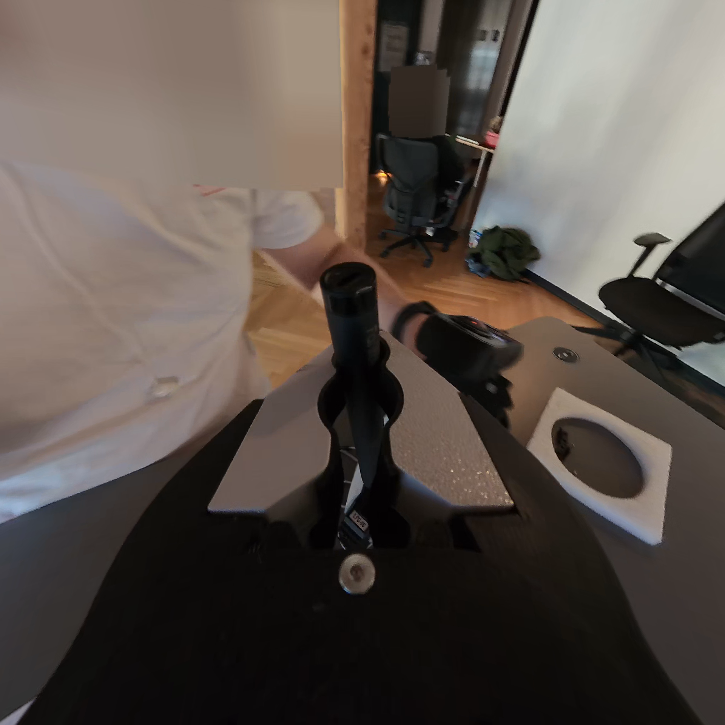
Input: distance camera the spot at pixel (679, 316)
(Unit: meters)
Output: 1.58
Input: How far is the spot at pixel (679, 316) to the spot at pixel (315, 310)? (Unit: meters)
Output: 2.08
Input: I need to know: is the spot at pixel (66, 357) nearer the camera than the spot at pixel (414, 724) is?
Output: no
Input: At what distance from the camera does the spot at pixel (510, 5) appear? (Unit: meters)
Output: 3.96
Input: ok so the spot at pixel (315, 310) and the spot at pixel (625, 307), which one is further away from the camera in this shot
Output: spot at pixel (315, 310)
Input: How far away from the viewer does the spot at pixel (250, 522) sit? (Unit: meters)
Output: 0.06
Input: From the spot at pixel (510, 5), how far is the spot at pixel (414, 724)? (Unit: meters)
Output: 6.41
